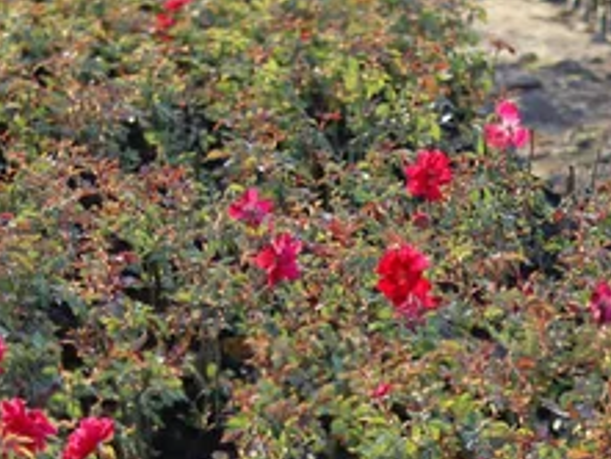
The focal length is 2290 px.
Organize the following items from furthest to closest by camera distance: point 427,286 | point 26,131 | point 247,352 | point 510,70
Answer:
point 510,70
point 26,131
point 247,352
point 427,286

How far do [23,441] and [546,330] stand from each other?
1.13 meters

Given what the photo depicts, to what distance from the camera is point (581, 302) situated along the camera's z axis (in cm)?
463

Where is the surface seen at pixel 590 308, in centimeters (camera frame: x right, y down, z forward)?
(56, 15, 448)

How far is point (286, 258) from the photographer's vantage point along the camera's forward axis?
4490 mm

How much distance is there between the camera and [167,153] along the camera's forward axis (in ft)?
20.0

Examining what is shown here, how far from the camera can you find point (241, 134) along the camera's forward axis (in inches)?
240

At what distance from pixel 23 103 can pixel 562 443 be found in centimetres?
259

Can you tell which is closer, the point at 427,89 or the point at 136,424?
the point at 136,424

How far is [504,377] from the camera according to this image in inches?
175

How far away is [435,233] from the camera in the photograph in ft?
17.3

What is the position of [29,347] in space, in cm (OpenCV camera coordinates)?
(-57, 24, 474)

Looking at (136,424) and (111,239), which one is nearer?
(136,424)

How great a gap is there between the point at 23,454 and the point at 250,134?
2.18 m

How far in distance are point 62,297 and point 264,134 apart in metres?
1.21

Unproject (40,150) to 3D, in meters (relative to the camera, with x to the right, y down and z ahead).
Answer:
(-0.70, -0.21, 6.10)

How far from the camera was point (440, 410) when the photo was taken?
14.2 ft

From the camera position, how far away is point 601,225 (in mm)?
5343

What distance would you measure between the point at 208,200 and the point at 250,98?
2.20 ft

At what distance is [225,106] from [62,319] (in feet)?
3.39

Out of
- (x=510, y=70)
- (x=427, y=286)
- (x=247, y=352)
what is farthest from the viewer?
(x=510, y=70)

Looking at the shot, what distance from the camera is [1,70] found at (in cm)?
628

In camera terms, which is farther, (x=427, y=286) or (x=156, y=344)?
(x=156, y=344)
